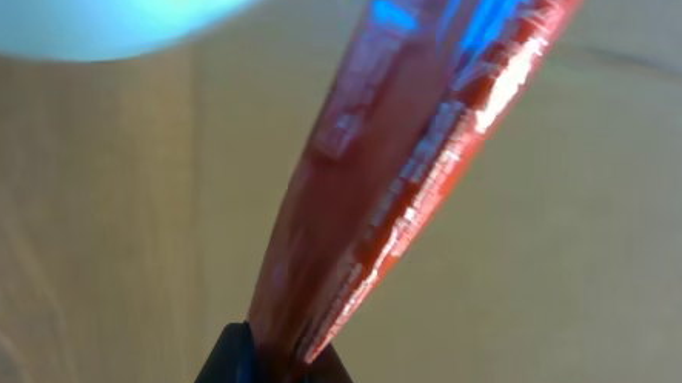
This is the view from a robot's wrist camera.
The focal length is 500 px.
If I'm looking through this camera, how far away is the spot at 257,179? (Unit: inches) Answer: 12.1
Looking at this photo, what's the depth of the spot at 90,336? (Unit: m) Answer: 0.201
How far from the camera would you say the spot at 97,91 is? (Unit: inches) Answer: 6.1
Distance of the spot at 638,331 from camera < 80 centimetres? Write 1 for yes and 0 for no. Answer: 1
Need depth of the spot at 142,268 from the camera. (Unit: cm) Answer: 23.6
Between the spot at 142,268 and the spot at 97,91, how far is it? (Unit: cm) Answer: 10.9
